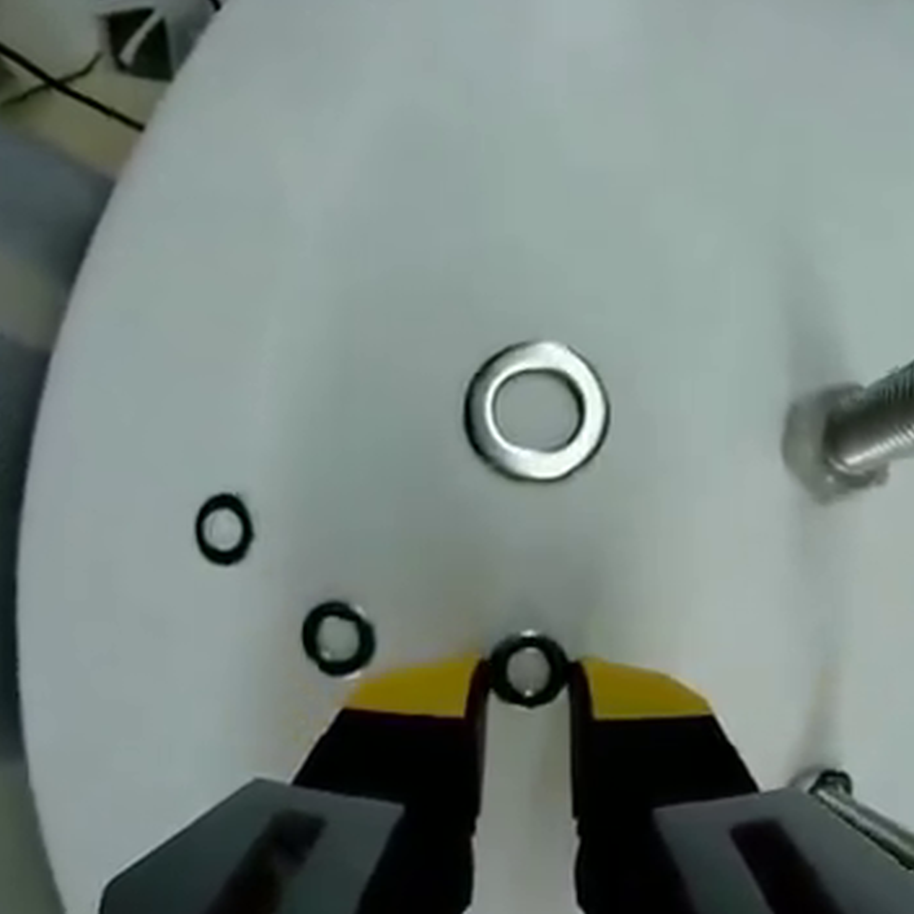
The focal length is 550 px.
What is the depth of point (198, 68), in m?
0.175
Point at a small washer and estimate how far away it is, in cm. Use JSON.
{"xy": [332, 609], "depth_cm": 12.3}
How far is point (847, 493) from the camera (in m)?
0.128
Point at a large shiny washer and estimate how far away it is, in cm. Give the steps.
Position in the image: (555, 361)
Edges: (467, 411), (607, 411)
Size in the image = 607 - 467 = 140 px
Physical size ~ 3.4 cm
Depth = focal length * physical size / size in the image = 550 * 3.4 / 140 = 13.4 cm
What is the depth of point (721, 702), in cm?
11.6
